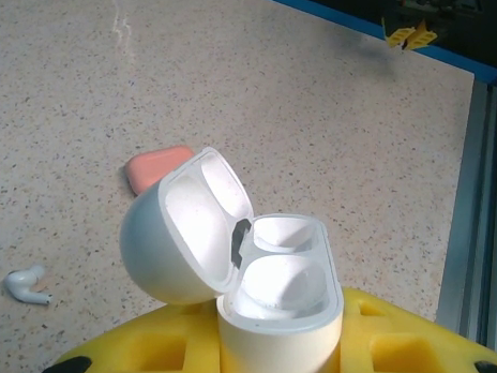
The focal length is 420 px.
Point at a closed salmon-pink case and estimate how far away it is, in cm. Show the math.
Location: (155, 168)
Opposite edges: (129, 180), (178, 146)
Apparent size = sqrt((178 - 129)^2 + (180 - 146)^2) = 60 px
Actual size: about 5.1 cm
Distance = focal length * actual size / apparent size = 420 * 5.1 / 60 = 35.7 cm
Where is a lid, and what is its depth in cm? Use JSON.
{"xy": [183, 227], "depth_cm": 6.5}
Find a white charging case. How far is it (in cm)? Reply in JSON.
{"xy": [277, 333], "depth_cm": 6.0}
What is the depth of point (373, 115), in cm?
48.5
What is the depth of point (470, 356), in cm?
6.1
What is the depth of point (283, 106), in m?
0.47
